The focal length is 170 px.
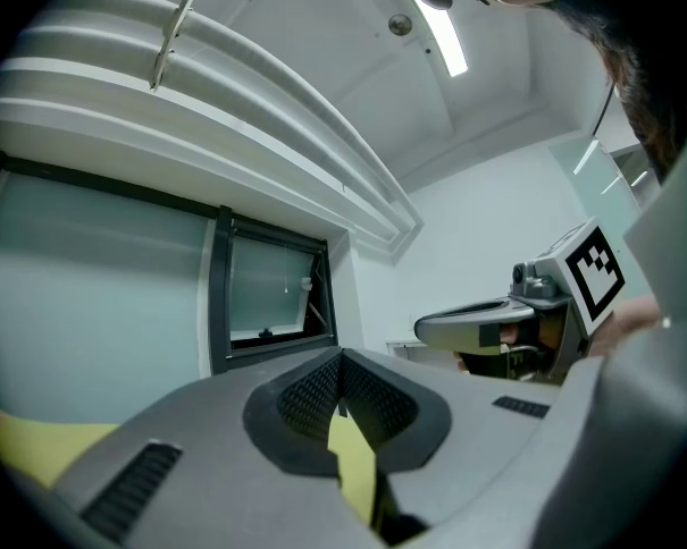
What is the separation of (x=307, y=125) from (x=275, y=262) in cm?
128.2

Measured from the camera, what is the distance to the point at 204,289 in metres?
0.79

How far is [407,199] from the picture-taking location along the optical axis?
141.4 centimetres

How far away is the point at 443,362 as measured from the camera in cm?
161.0

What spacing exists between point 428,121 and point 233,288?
2.94 metres

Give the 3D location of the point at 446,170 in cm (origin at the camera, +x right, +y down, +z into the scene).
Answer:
(132.2, -131.4, 178.0)

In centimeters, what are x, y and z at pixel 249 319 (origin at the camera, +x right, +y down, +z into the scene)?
(-69.4, 33.6, 115.2)

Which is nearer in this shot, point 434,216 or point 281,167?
point 281,167

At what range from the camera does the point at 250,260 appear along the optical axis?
44.79 inches

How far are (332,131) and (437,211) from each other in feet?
5.35

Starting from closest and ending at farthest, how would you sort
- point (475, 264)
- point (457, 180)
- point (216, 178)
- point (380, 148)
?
point (216, 178), point (475, 264), point (457, 180), point (380, 148)

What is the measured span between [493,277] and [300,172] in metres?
1.96

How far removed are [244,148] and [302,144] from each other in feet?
1.06

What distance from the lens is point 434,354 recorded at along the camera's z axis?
1691 millimetres

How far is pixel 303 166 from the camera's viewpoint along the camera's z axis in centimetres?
96.6

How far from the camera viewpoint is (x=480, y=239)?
150.4 cm

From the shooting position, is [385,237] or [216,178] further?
[385,237]

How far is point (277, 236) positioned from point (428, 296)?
166.1 centimetres

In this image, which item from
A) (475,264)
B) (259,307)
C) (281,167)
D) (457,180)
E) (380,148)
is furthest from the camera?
(380,148)

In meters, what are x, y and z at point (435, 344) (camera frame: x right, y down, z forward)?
(0.077, 0.059, 0.129)

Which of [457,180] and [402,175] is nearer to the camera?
[457,180]

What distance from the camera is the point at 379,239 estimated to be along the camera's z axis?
2015 mm

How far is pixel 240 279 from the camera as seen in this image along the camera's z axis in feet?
3.57
